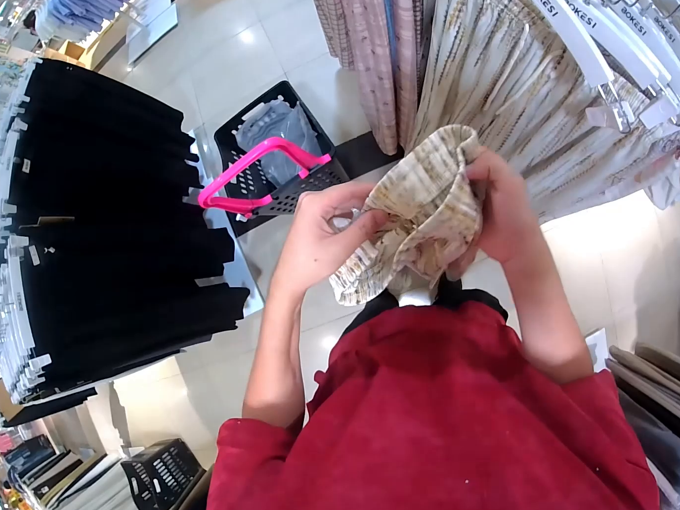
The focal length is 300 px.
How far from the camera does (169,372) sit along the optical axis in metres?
1.69

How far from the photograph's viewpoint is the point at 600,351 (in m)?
1.11

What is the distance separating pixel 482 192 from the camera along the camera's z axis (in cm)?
24.3

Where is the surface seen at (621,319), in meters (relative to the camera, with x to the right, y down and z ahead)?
(1.607, 0.332, 1.131)

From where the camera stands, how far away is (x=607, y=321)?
1.16 m

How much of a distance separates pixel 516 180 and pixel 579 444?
238mm

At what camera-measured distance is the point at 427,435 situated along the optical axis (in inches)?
9.13

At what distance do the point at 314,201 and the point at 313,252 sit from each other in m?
0.05

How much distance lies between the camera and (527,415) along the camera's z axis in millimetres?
217

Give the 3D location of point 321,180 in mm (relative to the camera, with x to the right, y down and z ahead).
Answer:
(-64, -266, 1056)

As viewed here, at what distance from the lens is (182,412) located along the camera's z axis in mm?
1735

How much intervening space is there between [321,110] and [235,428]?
1.52 metres

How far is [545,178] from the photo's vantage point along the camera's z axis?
0.44 m

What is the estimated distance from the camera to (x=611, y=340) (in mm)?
1128

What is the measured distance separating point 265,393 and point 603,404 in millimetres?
371

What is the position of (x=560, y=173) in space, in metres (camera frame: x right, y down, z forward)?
(0.365, -0.143, 0.393)

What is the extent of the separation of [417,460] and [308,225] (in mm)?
230

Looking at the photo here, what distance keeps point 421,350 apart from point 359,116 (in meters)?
1.31
